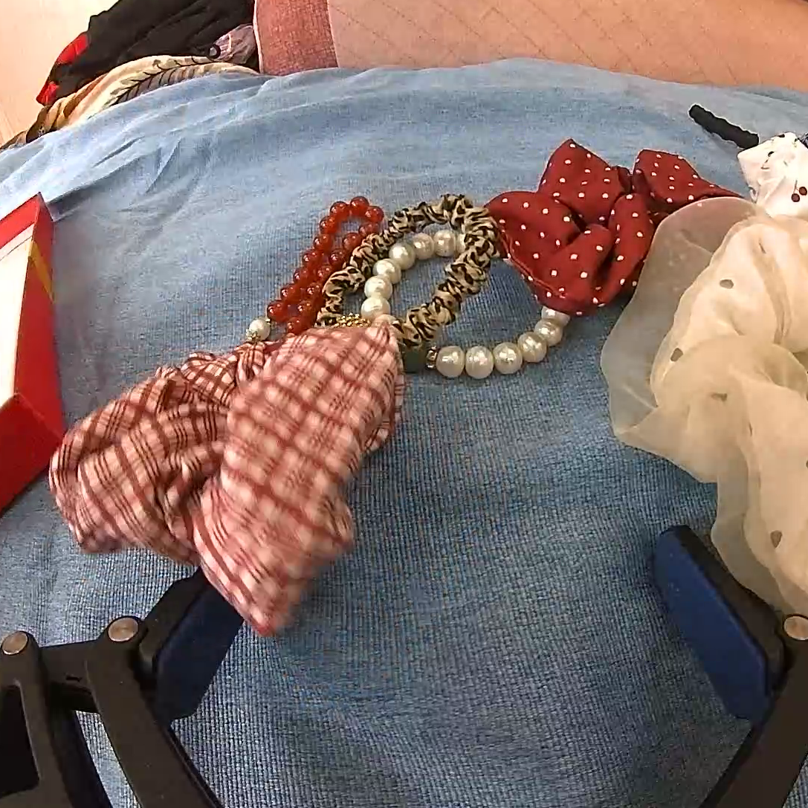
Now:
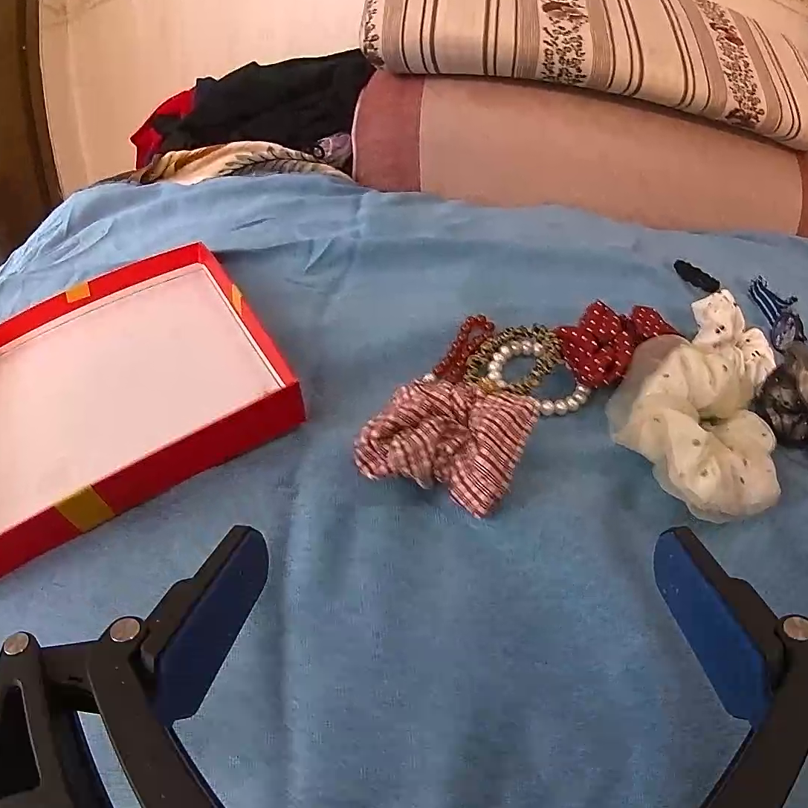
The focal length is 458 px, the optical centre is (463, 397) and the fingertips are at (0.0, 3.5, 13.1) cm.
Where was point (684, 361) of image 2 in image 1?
[762, 252]
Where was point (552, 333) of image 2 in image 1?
[482, 208]
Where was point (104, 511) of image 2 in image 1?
out of view
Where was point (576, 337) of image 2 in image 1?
[531, 211]
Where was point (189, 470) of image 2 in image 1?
out of view
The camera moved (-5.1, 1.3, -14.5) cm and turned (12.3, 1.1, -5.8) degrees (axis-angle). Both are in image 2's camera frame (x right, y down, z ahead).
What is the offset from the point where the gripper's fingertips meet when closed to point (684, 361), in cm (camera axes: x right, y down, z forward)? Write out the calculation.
Same point in image 1: (762, 252)
Lens distortion: too large to triangulate
Depth ≈ 25.5 cm
Right of the camera ≈ 13.5 cm
Down from the camera ≈ -2.2 cm
Offset = (right, down, depth) − fingertips = (13.5, -2.2, 25.5) − (0.0, 3.5, 13.1) = (13.5, -5.7, 12.4) cm
Would the fingertips close on that exact spot? no
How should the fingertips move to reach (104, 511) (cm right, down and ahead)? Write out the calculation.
Same point in image 1: out of view, so can't triangulate
Depth ≈ 17.6 cm
Right of the camera ≈ -18.4 cm
Down from the camera ≈ 5.8 cm
Offset = (right, down, depth) − fingertips = (-18.4, 5.8, 17.6) − (0.0, 3.5, 13.1) = (-18.4, 2.3, 4.5) cm
Would the fingertips close on that exact spot? no
